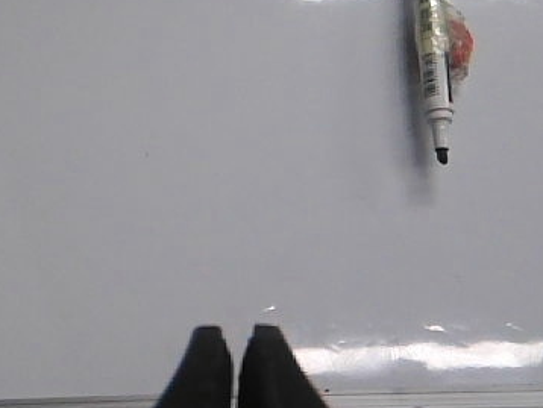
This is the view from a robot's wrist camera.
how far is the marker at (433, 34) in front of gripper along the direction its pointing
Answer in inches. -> About 10.8 inches.
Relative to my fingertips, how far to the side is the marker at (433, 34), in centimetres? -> 10.2 centimetres to the right, approximately.
